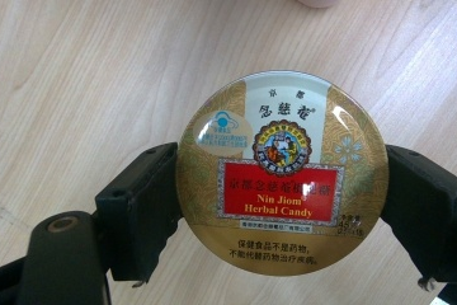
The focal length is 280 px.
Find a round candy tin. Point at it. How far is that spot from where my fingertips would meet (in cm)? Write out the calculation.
Where the fingertips would meet: pixel (276, 171), depth ≈ 11.4 cm
Round candy tin: pixel (283, 174), depth ≈ 8.5 cm
Forward = object depth - fingertip depth = 8.5 - 11.4 = -2.9 cm
Right of the fingertips ≈ 0.0 cm
Down from the fingertips ≈ -0.1 cm
Distance = √(forward² + right² + down²) = √((-2.9)² + 0.0² + (-0.1)²) = 2.9 cm
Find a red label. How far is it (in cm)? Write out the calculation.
Pixel: (288, 197)
Edge pixels: (223, 189), (332, 195)
Size in the image = √((332 - 223)² + (195 - 189)²) = 109 px
Actual size ≈ 3.4 cm
Depth = focal length × actual size / size in the image = 280 × 3.4 / 109 = 8.7 cm
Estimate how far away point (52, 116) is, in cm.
21.2
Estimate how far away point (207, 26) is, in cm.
19.1
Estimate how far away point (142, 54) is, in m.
0.198
